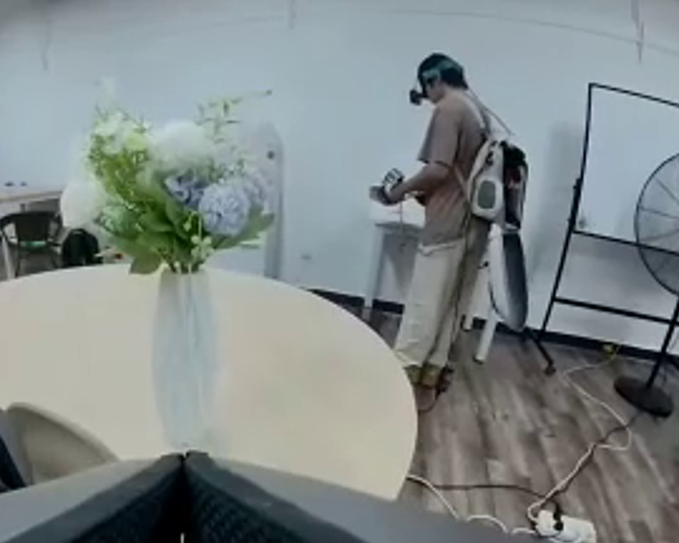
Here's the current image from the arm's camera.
- what is distance of the point at 476,375 to the camera
Measure in metres. Leave out the unit.
= 2.22
- Check which of the point at 169,403 and the point at 461,179 is farther from the camera.
= point at 461,179
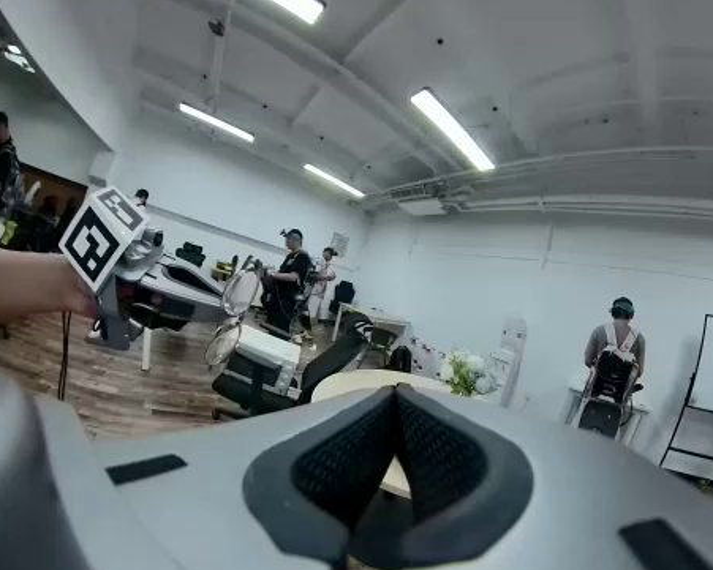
- what is distance of the point at 535,168 to the camera
Measure in metres. Leave out the unit.
= 2.24
